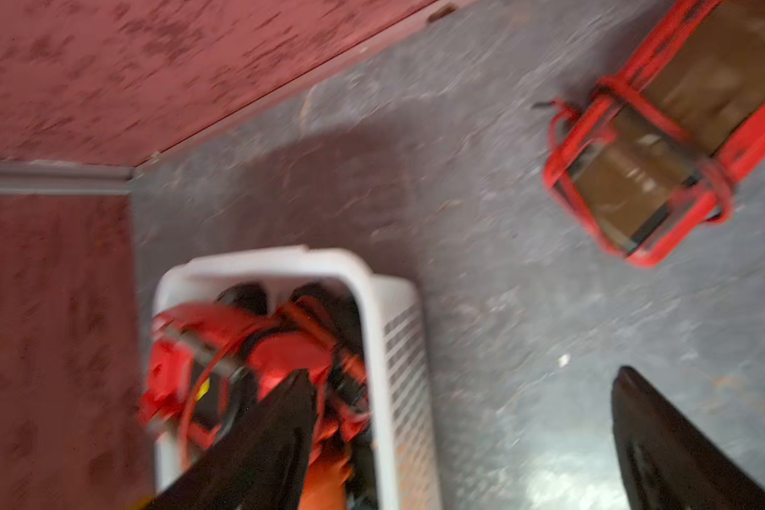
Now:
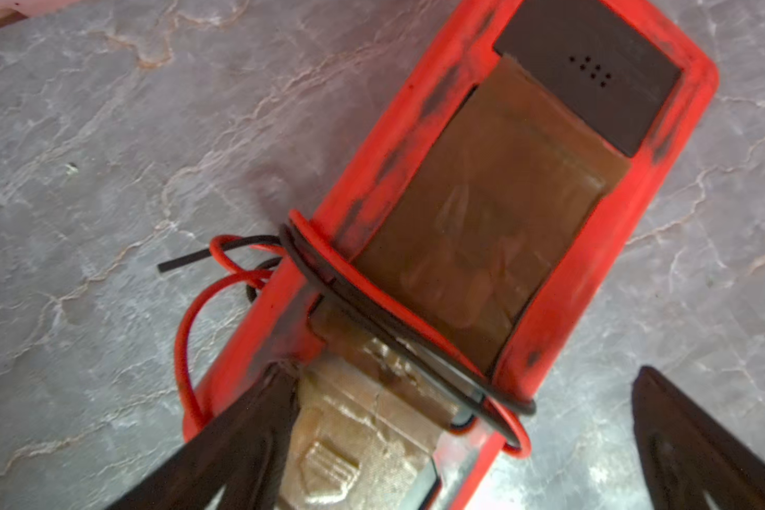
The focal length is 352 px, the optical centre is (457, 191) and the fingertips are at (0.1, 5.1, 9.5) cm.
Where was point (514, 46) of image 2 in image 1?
out of view
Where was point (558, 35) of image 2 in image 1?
out of view
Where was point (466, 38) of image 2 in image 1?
out of view
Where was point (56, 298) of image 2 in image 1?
[465, 135]
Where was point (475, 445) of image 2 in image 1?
[696, 197]
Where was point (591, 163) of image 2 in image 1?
out of view
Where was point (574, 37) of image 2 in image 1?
out of view
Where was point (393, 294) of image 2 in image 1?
[658, 109]
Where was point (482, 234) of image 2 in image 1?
[718, 80]
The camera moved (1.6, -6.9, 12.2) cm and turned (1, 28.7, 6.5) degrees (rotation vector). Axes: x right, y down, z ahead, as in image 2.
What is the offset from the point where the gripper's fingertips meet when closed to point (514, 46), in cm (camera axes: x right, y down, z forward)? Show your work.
In image 1: out of view, so can't triangulate
Estimated depth ≈ 10.1 cm
Right of the camera ≈ 1.6 cm
Down from the camera ≈ -3.9 cm
Offset = (right, down, depth) - fingertips = (1.6, -3.9, 10.1) - (0.1, 5.1, 9.5) = (1.5, -9.0, 0.6) cm
Between the fingers? no
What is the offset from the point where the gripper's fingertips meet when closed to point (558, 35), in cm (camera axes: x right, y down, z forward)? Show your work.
In image 1: out of view, so can't triangulate
Estimated depth ≈ 10.3 cm
Right of the camera ≈ 3.0 cm
Down from the camera ≈ -4.2 cm
Offset = (right, down, depth) - fingertips = (3.0, -4.2, 10.3) - (0.1, 5.1, 9.5) = (2.9, -9.3, 0.8) cm
Between the fingers? no
